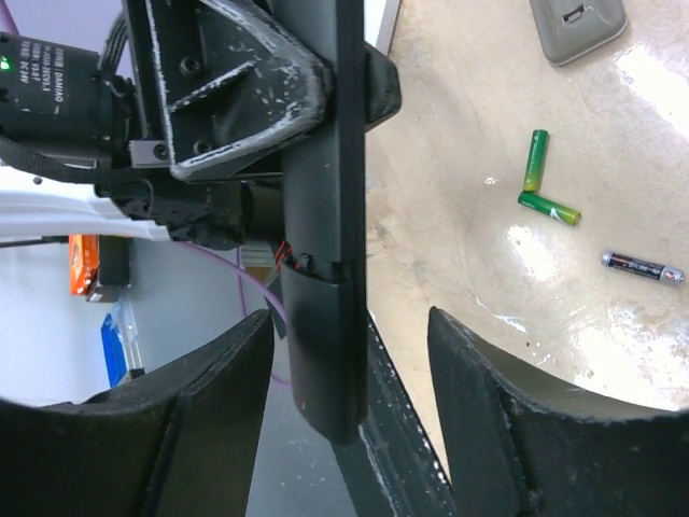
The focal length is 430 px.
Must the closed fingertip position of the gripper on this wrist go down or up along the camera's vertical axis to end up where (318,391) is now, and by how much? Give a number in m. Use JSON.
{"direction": "down", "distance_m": 0.022}

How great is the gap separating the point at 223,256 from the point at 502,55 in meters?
0.41

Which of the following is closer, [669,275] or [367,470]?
[669,275]

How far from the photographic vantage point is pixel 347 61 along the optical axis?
0.10 m

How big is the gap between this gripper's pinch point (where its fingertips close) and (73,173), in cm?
17.5

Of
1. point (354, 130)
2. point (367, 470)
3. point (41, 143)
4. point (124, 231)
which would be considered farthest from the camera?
point (367, 470)

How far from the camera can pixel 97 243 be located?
2.477 feet

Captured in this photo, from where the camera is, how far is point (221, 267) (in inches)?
23.00

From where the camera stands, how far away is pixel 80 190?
281 millimetres

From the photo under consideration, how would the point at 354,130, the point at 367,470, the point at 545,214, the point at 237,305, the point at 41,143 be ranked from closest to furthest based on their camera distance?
the point at 354,130 < the point at 41,143 < the point at 545,214 < the point at 367,470 < the point at 237,305

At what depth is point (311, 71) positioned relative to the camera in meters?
0.10

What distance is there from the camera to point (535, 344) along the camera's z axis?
304 millimetres

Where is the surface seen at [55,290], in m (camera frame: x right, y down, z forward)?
(-1.587, 0.134, 2.233)

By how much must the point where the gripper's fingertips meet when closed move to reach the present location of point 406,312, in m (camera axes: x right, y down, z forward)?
(0.049, 0.025, 0.232)

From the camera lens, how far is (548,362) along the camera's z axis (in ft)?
0.97

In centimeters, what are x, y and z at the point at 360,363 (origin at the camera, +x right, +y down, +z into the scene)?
(0.2, 3.0, 12.8)

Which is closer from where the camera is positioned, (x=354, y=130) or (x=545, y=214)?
(x=354, y=130)

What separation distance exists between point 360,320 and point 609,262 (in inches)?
8.45

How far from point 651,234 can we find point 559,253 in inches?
2.17

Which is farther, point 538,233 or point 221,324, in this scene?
point 221,324

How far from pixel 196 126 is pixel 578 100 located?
26.0 cm

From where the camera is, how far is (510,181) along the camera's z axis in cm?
31.9

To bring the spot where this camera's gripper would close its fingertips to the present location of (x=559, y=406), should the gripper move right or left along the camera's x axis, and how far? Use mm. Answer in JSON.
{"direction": "right", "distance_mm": 32}

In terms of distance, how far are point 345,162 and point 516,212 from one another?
242 millimetres

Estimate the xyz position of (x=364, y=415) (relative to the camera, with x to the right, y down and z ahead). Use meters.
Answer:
(0.004, 0.048, 0.134)

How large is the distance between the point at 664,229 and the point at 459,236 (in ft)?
0.46

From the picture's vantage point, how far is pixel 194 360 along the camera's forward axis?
96 millimetres
